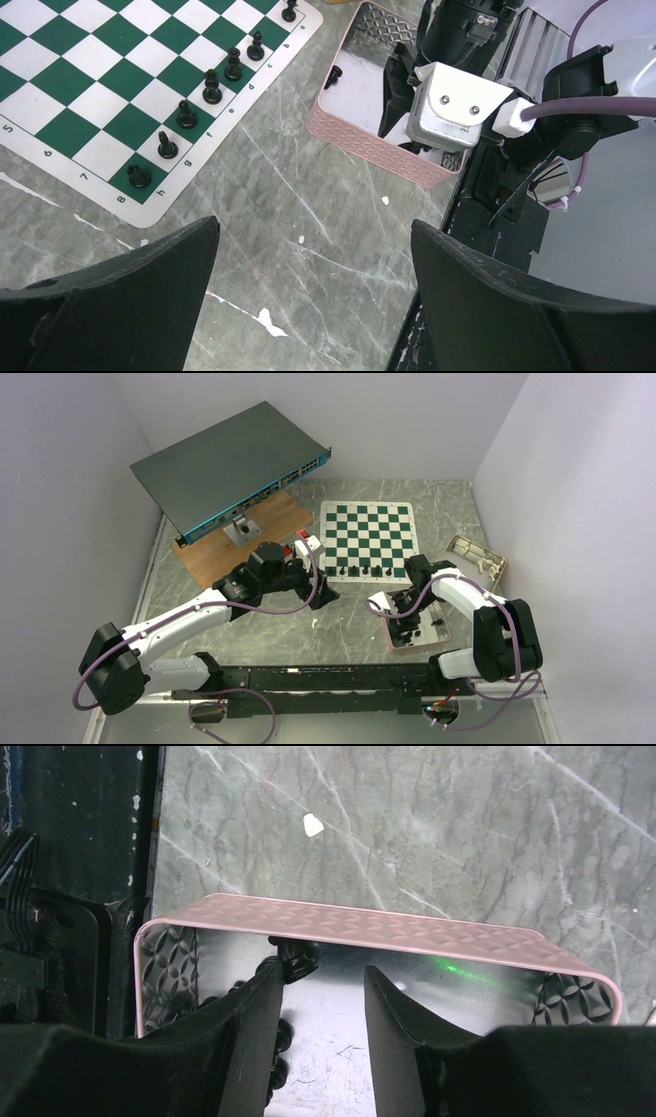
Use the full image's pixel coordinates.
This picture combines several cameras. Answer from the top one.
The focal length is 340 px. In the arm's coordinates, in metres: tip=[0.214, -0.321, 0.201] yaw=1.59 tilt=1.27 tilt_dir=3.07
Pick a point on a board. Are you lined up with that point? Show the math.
Board: at (77, 85)
Going straight down, the gripper lands at: (265, 274)
Gap right in the image ≈ -0.194 m
Gap up in the image ≈ 0.166 m
Image right, in the arm's axes = (cos(yaw), sin(yaw)) = (cos(1.59), sin(1.59)) = (-0.019, 1.000)
Image up, in the arm's axes = (-sin(yaw), cos(yaw)) = (-1.000, -0.019)
Move = gap right * image right + gap up * image up = -0.194 * (-0.019, 1.000) + 0.166 * (-1.000, -0.019) = (-0.162, -0.197) m
Target = tip + move = (0.214, -0.321) + (-0.162, -0.197) = (0.052, -0.518) m
Length of the move = sqrt((-0.162)^2 + (-0.197)^2) = 0.255 m
Lined up (within 0.02 m)? 0.255 >= 0.02, so no
